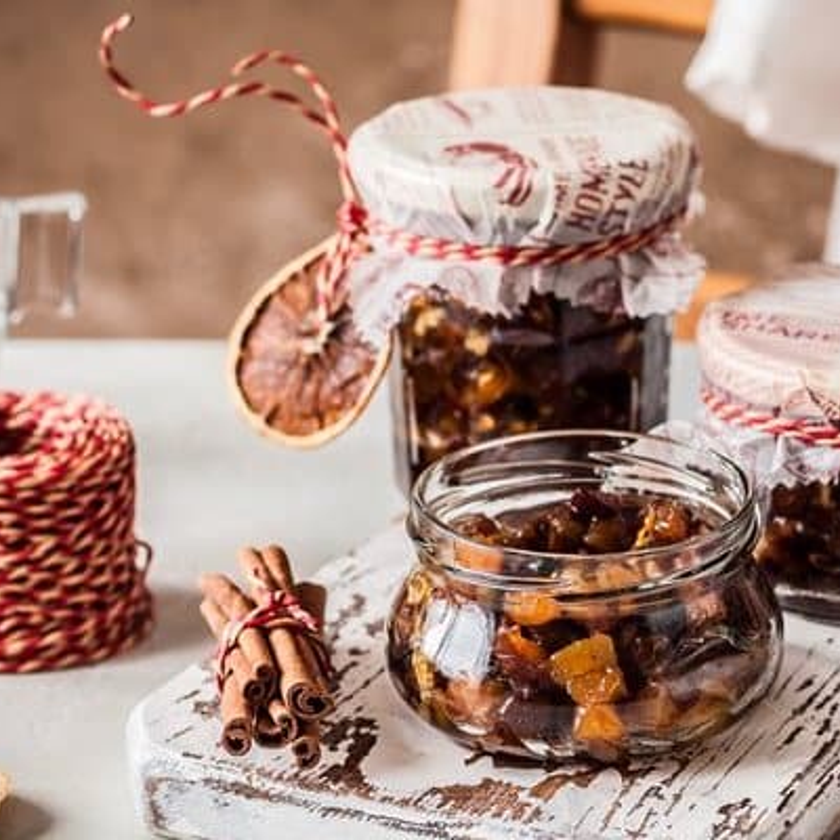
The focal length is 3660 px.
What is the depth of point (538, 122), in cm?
93.4
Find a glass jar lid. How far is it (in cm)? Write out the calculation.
Pixel: (526, 166)
Endpoints: (349, 166), (698, 162)
Span in the image = sqrt((698 - 349)**2 + (166 - 162)**2) = 349 px
Actual span ~ 8.7 cm
Distance from the camera = focal length * actual span / span in the image = 3660 * 8.7 / 349 = 91.2 cm
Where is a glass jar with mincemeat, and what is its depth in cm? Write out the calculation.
Pixel: (521, 303)
Endpoints: (408, 484), (576, 89)
Span in the image = sqrt((576 - 408)**2 + (484 - 89)**2) = 429 px
Actual span ~ 10.8 cm
Distance from the camera = focal length * actual span / span in the image = 3660 * 10.8 / 429 = 92.1 cm
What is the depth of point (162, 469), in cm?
101.0
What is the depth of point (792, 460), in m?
0.872
